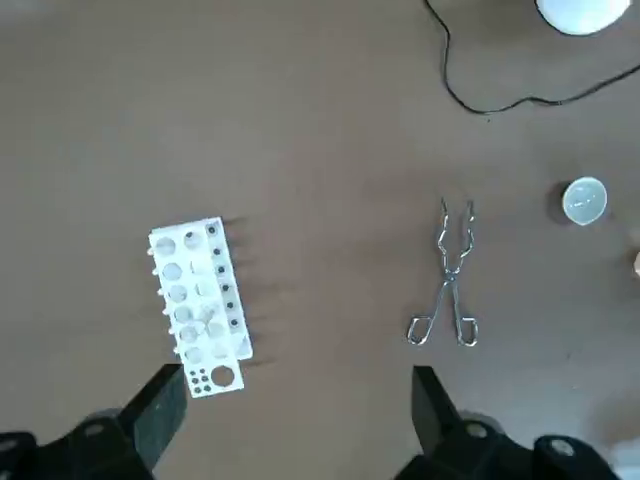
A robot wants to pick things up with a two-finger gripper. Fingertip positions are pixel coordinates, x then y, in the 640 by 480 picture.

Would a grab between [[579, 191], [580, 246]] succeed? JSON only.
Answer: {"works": false, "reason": "finger_hits_object"}

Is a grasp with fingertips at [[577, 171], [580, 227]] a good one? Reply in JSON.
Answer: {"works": true}

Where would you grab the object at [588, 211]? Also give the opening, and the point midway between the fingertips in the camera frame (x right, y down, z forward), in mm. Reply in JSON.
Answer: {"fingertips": [[570, 229], [582, 170]], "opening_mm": 87, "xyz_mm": [380, -67, 573]}

